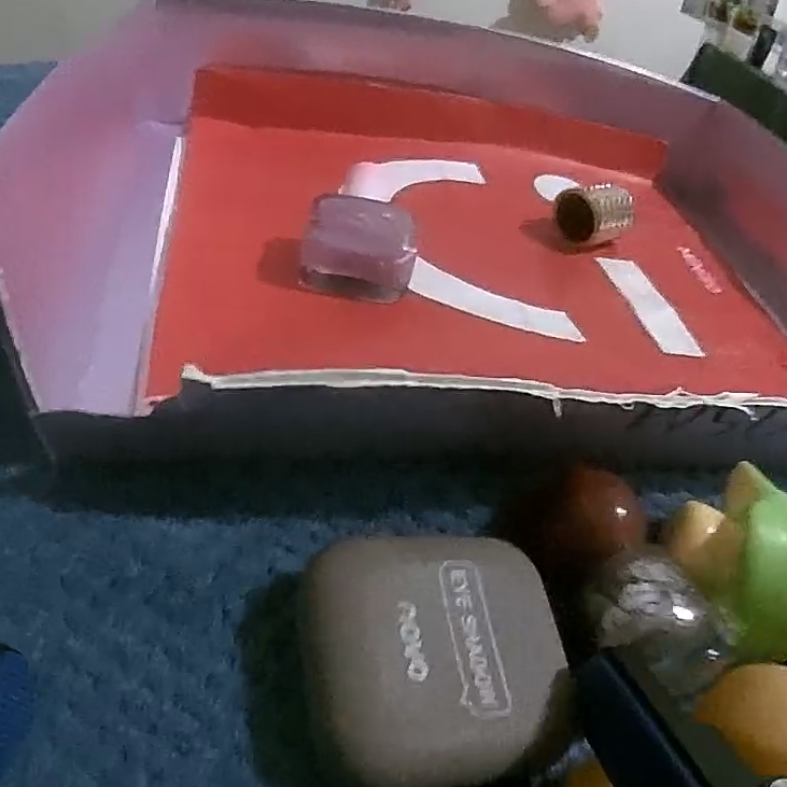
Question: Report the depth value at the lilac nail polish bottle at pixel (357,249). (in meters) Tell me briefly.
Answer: The depth is 0.191 m.

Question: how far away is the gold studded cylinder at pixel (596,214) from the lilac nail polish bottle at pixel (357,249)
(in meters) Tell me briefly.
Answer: Somewhere around 0.119 m.

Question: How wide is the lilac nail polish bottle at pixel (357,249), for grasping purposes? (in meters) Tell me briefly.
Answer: Probably around 0.034 m.

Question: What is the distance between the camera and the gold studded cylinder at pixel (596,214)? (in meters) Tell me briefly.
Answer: Depth: 0.237 m.

